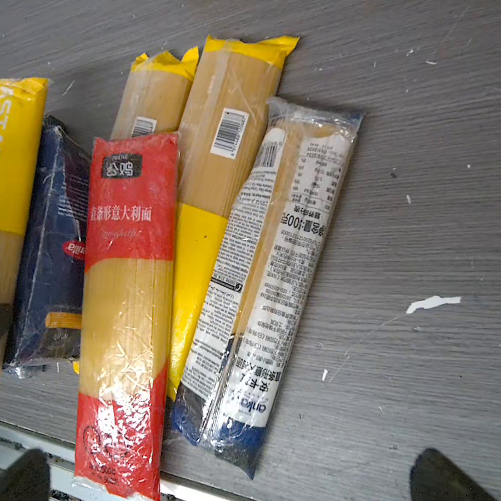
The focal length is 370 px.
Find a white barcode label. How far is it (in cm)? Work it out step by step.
Location: (233, 119)
Edges: (222, 155), (237, 110)
Apparent size = sqrt((237 - 222)**2 + (155 - 110)**2) = 47 px
Real size ~ 3.8 cm
Depth = focal length * real size / apparent size = 370 * 3.8 / 47 = 29.9 cm
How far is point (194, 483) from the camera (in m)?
0.321
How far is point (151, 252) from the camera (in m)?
0.313
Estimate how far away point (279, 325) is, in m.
0.276
